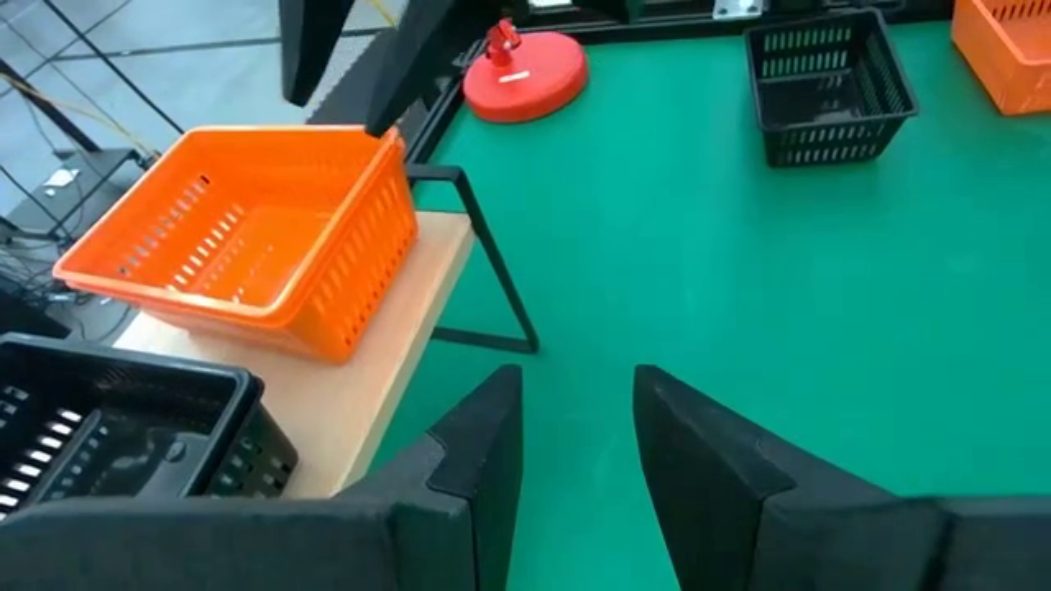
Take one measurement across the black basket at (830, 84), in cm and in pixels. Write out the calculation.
True size ≈ 13.2 cm
Edges: (756, 103), (905, 77)
Size in pixels = √((905 − 756)² + (103 − 77)²) = 151 px
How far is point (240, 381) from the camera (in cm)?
19.2
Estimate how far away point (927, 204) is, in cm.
41.3
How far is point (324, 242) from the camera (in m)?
0.218
